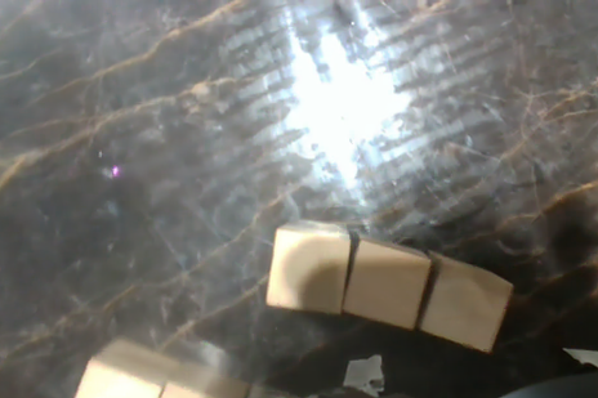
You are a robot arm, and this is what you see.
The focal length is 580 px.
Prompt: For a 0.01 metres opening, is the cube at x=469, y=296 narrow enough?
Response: No

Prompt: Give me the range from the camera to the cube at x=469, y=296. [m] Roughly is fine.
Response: 0.23 metres

